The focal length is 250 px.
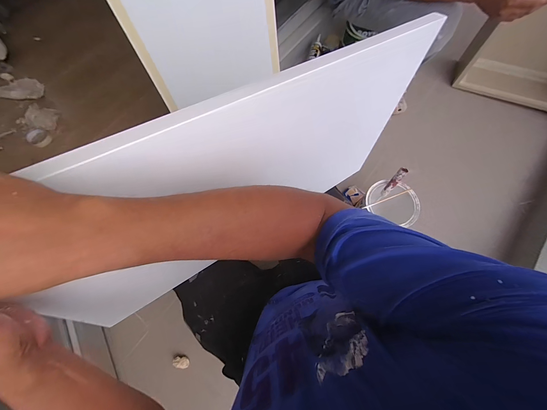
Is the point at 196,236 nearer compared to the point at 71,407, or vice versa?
the point at 196,236

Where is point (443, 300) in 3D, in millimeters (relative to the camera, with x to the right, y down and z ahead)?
(126, 71, 187)

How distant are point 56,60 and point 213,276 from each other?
1462mm

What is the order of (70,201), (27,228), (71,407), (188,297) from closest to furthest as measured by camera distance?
(27,228) → (70,201) → (71,407) → (188,297)

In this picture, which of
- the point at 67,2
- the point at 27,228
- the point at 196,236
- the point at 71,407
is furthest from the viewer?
the point at 67,2

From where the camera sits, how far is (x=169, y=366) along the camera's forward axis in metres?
0.840

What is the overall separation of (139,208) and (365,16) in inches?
42.98

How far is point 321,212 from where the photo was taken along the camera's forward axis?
0.277 meters

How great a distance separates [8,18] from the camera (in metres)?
1.249

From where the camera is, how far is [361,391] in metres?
0.200

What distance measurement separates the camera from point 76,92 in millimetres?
1180

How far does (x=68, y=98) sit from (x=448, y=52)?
179.3 centimetres

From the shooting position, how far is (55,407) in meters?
0.267

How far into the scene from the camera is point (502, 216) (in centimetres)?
104.4

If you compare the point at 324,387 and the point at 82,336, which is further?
the point at 82,336

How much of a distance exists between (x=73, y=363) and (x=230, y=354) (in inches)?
10.91

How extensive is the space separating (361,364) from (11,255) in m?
0.267

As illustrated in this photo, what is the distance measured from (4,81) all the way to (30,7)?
1.636 ft

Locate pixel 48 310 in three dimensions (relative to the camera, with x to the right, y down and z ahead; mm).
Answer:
(-294, 137, 328)

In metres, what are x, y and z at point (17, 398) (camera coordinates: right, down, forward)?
(-0.248, 0.187, 0.244)

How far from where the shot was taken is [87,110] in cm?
114.4

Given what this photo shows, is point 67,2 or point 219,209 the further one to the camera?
point 67,2

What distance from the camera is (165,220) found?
0.205 metres
